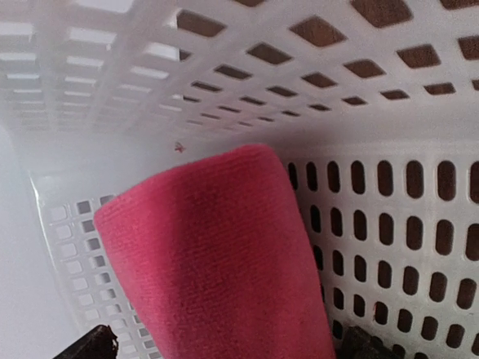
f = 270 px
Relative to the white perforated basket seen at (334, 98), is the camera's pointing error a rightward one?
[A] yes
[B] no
B
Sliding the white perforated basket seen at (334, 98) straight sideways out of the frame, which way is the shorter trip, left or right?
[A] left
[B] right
B
